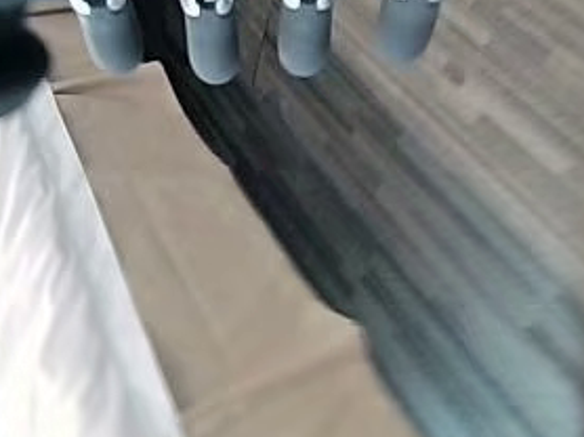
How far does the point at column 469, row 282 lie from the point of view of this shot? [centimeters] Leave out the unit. 89.1
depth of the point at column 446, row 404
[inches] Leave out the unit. 38.1
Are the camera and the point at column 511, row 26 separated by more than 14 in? yes
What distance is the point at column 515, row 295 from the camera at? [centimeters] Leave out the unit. 84.1
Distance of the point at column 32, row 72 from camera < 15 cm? yes
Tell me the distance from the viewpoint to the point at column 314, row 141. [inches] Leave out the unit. 42.2
